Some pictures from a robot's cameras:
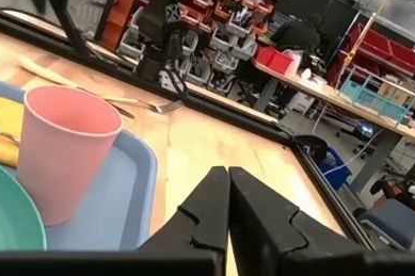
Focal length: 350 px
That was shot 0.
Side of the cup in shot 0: left.
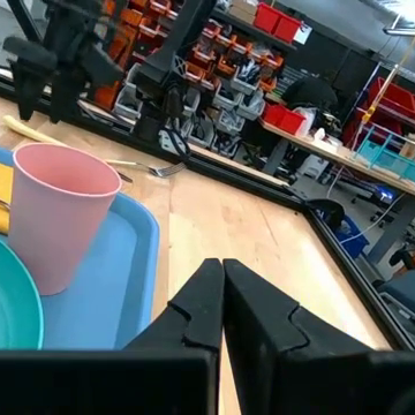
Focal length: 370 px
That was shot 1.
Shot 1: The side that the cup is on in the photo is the left.
